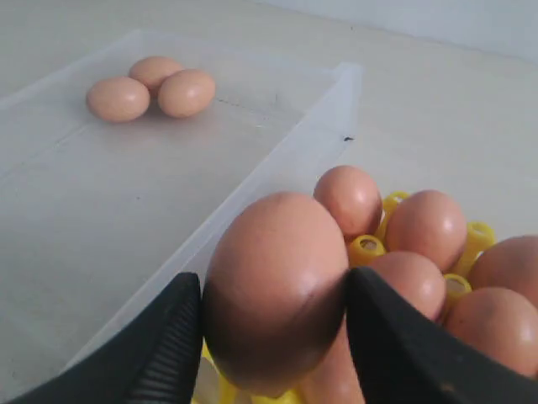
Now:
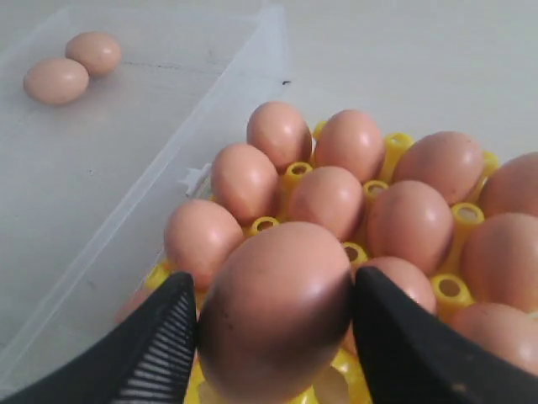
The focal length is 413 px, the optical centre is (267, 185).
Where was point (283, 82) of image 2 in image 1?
[345, 139]
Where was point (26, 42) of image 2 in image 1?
[96, 56]
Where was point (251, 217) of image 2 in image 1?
hidden
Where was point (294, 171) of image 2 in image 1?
[361, 243]
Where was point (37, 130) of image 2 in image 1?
[89, 145]
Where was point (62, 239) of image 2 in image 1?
[98, 267]
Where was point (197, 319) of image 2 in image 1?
on the gripper
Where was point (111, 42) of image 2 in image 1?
[179, 70]
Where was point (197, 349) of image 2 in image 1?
on the gripper
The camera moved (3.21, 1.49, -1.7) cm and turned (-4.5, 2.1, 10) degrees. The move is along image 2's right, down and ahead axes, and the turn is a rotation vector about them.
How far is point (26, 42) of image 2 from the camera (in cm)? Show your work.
In image 1: (96, 56)
Lens distortion: small
Corrected for the turn = (96, 56) rotated by (4.5, -2.1, -10) degrees = (50, 52)
Disparity in x = 50 - 26 = 24 px
Pixels from centre = 50 - 267 = -217 px
Depth = (focal length × move right - pixels from centre × move ahead) / disparity = (413 × 3.21 - (-217) × (-1.7)) / 24 = (1325.73 - 368.9) / 24 = 956.83 / 24 = 39.9 cm
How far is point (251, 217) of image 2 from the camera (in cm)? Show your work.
In image 1: hidden, so can't triangulate
Estimated depth ≈ 24.1 cm
